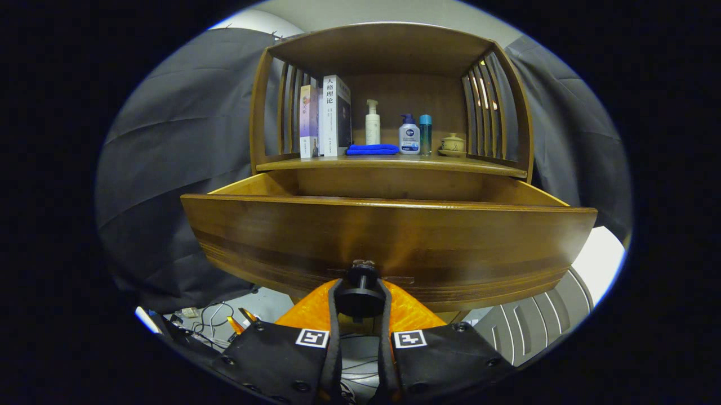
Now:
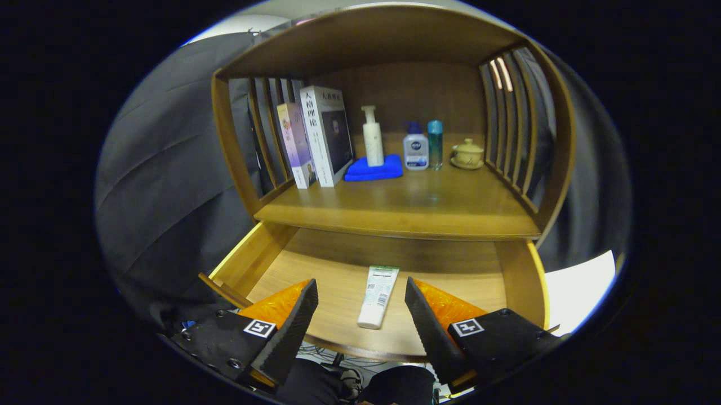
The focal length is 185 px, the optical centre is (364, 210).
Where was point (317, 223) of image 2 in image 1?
[326, 163]
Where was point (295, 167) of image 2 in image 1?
[304, 137]
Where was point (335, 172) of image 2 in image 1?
[339, 146]
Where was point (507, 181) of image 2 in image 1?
[488, 158]
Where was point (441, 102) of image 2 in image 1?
[430, 106]
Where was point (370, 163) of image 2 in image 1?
[370, 143]
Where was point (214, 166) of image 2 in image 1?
[212, 150]
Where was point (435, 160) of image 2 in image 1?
[425, 148]
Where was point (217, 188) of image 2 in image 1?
[207, 172]
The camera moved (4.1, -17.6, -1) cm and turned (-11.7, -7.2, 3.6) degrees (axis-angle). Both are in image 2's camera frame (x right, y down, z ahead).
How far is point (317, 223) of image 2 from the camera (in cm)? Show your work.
Match in image 1: (326, 163)
Lens distortion: too large to triangulate
Depth ≈ 29.7 cm
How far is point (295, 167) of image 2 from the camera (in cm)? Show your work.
Match in image 1: (304, 137)
Lens distortion: too large to triangulate
Depth ≈ 40.3 cm
